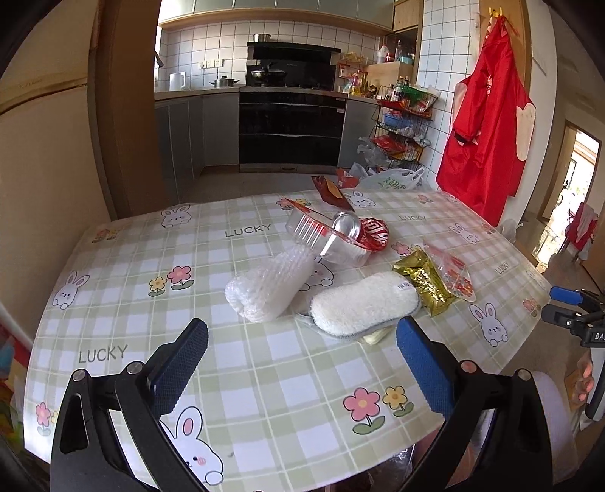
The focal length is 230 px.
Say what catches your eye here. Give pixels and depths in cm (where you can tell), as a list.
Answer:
- crushed red can [363,231]: 35.5 cm
- bubble wrap roll [269,288]: 25.3 cm
- clear tray [321,238]

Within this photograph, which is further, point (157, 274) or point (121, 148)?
point (121, 148)

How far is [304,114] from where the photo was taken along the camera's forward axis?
1.76m

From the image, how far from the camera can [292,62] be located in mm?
1737

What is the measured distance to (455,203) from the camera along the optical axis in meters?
0.70

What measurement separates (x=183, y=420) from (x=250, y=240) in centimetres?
32.0

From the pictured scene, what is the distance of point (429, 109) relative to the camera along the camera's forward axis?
1233 mm

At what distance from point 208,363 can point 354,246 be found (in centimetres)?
23.7

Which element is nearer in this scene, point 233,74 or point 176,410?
point 176,410

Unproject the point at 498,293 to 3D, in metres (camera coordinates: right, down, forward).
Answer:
(0.418, 0.089, 0.352)

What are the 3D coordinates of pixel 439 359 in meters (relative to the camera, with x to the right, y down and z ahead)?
(0.054, 0.042, 0.072)

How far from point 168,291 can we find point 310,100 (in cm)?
193.3

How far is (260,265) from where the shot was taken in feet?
0.88

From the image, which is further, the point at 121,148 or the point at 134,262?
the point at 121,148

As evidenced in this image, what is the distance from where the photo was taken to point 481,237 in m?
0.53

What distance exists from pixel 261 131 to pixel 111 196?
153.8 cm

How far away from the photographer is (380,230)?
39.6cm

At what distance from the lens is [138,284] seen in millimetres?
309
